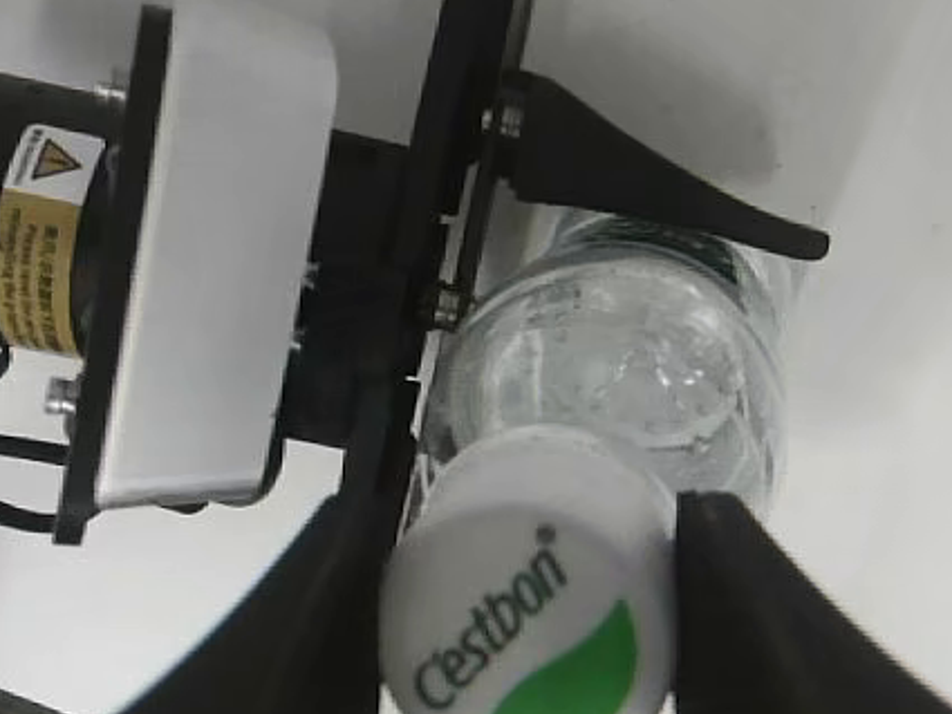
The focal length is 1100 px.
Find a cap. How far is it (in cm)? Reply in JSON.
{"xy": [532, 623], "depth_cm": 10.5}
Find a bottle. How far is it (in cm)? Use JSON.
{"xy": [639, 363], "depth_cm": 15.6}
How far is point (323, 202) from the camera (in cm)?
20.4
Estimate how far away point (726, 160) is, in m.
0.27
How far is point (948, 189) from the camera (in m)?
0.26
